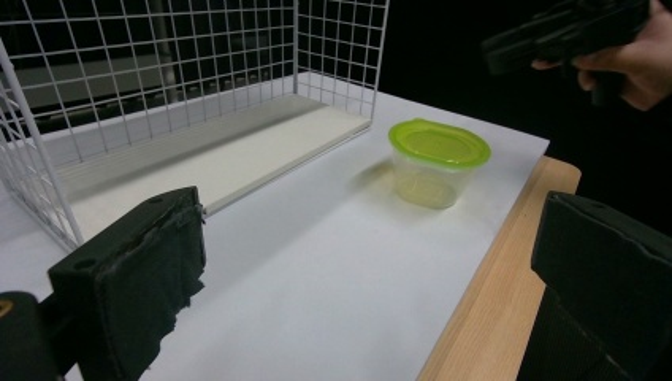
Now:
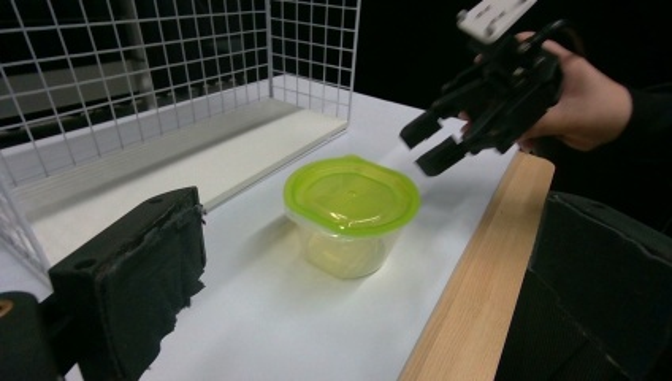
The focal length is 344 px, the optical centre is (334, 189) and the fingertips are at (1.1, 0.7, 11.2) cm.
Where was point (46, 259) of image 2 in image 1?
[82, 240]
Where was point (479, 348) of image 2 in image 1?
[500, 350]
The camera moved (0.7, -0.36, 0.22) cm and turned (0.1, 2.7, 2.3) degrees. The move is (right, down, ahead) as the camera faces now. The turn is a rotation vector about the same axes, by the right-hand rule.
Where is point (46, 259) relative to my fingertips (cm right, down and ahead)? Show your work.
Same point in image 1: (82, 240)
Lens distortion: small, but the point shifts too little to triangulate reliably
Estimated depth ≈ 22.8 cm
Right of the camera ≈ -19.3 cm
Down from the camera ≈ 4.7 cm
Offset = (right, down, depth) - fingertips = (-19.3, 4.7, 22.8) - (1.1, 0.7, 11.2) = (-20.4, 4.0, 11.6) cm
Would closing now pinch that exact spot? no
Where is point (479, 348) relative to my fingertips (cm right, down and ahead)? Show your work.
Same point in image 1: (500, 350)
Lens distortion: small
With the camera's turn undone = (500, 350) rotated by (-0.1, -2.7, -2.3) degrees = (487, 341)
Parallax in x = 487 - 479 = 8 px, too small to triangulate
Estimated depth ≈ 25.1 cm
Right of the camera ≈ 10.7 cm
Down from the camera ≈ 11.7 cm
Offset = (right, down, depth) - fingertips = (10.7, 11.7, 25.1) - (1.1, 0.7, 11.2) = (9.6, 11.0, 13.9) cm
Would closing now pinch that exact spot? no
